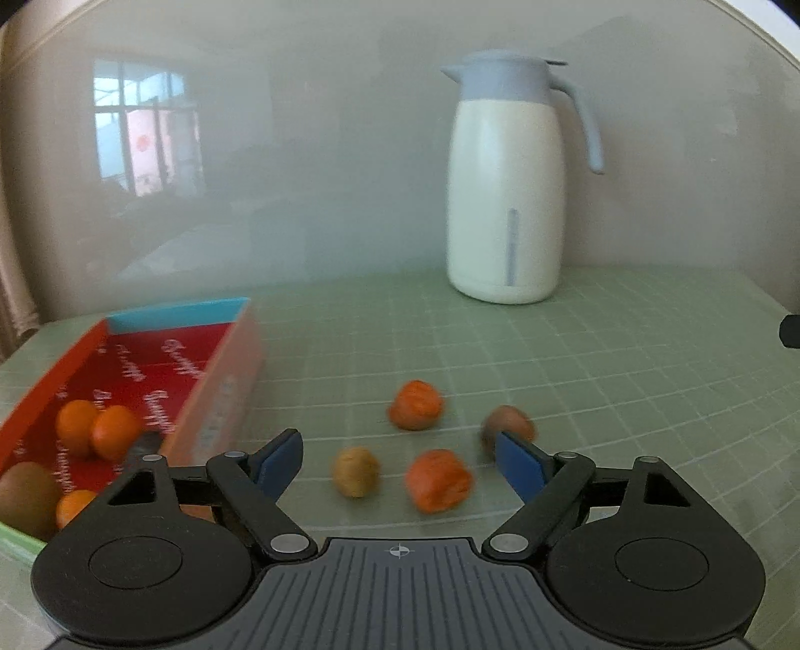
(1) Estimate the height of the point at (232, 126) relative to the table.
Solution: around 22.1 cm
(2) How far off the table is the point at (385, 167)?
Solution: around 13.7 cm
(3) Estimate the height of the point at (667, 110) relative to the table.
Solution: around 25.7 cm
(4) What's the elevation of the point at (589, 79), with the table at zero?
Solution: around 27.4 cm
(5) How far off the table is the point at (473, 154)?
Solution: around 15.5 cm
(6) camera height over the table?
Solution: around 17.2 cm
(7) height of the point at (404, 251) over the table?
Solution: around 2.4 cm
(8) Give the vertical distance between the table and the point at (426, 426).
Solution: around 0.0 cm
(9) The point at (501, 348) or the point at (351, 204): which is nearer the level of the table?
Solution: the point at (501, 348)
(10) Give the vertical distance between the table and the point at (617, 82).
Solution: around 27.9 cm
